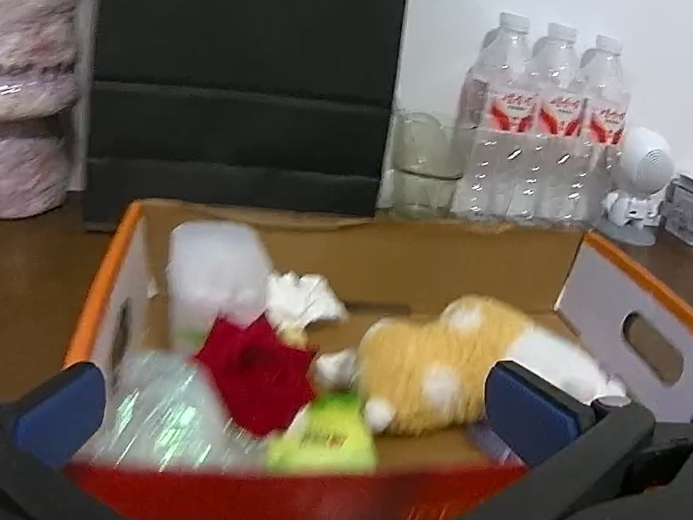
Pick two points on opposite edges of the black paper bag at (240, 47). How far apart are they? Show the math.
Physical size ≈ 24.9 cm
Edges: (95, 31), (397, 65)
Apparent size = √((397 − 95)² + (65 − 31)²) = 304 px
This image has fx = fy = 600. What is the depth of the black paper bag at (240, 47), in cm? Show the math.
Depth = focal length × physical size / apparent size = 600 × 24.9 / 304 = 49.1 cm
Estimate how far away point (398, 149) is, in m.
0.605
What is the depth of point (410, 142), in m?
0.605
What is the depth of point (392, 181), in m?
0.613
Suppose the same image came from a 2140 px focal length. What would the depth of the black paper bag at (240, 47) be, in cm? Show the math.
Depth = focal length × physical size / apparent size = 2140 × 24.9 / 304 = 175.3 cm
